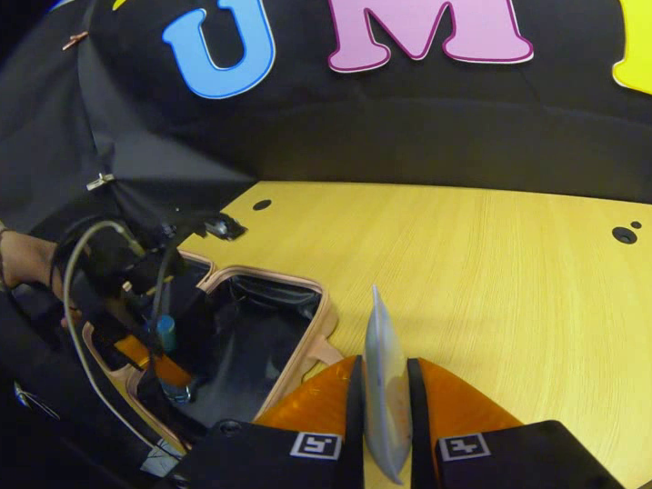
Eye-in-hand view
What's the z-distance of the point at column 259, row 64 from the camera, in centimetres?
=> 49.1 centimetres
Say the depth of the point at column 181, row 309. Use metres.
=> 0.416 metres
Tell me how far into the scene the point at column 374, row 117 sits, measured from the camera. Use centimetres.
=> 52.0 centimetres
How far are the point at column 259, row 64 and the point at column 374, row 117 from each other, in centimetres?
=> 28.1 centimetres
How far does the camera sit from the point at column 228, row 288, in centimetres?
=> 50.3 centimetres
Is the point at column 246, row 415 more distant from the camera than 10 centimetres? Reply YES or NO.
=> YES
